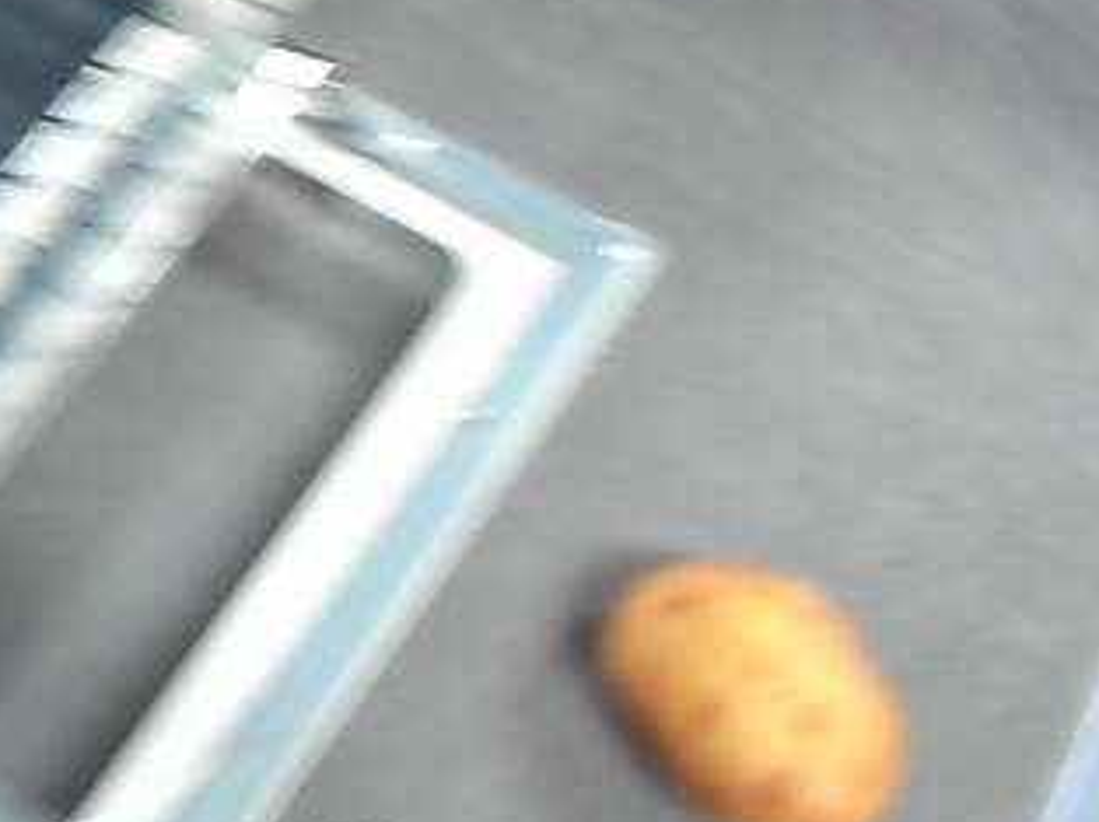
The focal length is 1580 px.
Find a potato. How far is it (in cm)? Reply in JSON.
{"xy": [754, 687], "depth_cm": 43.3}
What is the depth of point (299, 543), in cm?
45.5
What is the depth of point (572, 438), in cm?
52.2
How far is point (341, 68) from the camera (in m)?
0.569
